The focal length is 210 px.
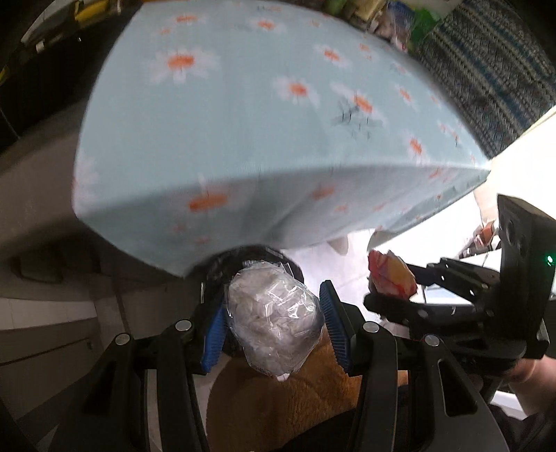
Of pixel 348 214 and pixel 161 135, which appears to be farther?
pixel 348 214

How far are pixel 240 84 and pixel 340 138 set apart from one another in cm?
8.6

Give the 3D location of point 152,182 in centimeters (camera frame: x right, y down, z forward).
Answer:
(-6.5, -2.6, 9.5)

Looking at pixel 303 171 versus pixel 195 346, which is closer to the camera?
pixel 195 346

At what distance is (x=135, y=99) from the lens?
0.101 m

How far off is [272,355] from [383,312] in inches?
3.98

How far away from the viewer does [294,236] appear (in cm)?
41.6

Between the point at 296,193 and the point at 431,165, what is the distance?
17.1cm

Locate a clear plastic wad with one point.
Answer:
(275, 320)

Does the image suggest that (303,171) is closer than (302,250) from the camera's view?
Yes

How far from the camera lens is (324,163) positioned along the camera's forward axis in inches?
5.28

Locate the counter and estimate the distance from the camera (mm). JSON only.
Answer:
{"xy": [226, 122], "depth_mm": 118}

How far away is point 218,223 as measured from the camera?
0.617 feet

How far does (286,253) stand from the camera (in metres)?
1.036

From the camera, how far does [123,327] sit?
68.2 cm

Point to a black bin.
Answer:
(250, 257)

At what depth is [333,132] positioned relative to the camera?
14.5 centimetres

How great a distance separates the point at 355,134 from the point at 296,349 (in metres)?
0.158

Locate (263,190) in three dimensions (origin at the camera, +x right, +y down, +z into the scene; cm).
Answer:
(-1.0, -2.8, 14.1)

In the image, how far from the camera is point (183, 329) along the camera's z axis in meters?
0.071
